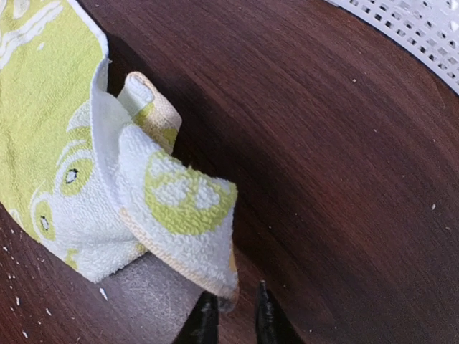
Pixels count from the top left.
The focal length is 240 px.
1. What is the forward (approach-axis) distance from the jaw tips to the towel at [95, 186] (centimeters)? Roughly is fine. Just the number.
3
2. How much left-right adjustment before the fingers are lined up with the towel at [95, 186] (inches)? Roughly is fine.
left 3
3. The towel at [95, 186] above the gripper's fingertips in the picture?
yes
